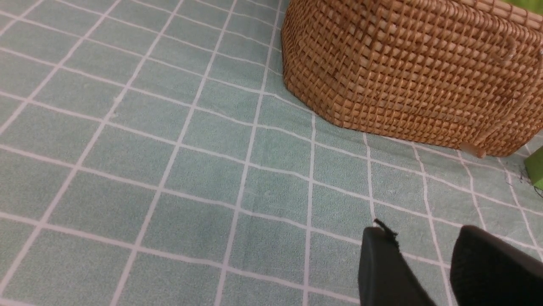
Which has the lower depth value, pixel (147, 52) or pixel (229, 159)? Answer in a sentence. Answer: Pixel (229, 159) is closest.
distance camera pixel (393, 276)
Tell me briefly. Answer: Roughly 84 mm from the viewpoint.
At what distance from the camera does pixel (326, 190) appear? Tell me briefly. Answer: Maybe 273 mm.
